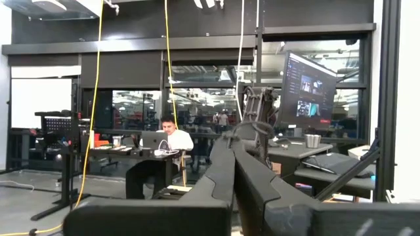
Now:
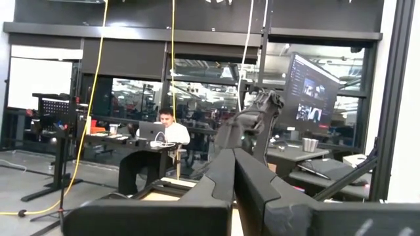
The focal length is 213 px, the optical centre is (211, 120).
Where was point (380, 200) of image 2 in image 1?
[387, 191]
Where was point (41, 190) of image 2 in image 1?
[50, 208]
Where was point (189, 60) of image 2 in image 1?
[186, 66]
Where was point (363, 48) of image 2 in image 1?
[358, 40]
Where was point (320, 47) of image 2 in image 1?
[315, 42]
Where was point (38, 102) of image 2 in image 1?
[41, 121]
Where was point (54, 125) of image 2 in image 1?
[58, 142]
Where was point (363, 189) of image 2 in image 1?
[369, 181]
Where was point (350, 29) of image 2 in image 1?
[343, 22]
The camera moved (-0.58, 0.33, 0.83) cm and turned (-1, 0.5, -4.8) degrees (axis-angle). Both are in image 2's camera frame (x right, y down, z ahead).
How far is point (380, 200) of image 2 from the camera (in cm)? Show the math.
In image 1: (387, 191)
Lens distortion: small
Without the rotation = (387, 191) rotated by (1, -0.5, 4.8) degrees = (377, 201)
Shift in x = 377 - 380 = -3 px, too small to triangulate
Estimated depth ≈ 63.0 cm
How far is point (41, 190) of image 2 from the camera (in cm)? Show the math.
In image 1: (50, 208)
Lens distortion: small
Without the rotation = (50, 208) rotated by (1, -0.5, 4.8) degrees = (41, 190)
Shift in x = 41 - 41 = 0 px, too small to triangulate
Estimated depth ≈ 247.1 cm
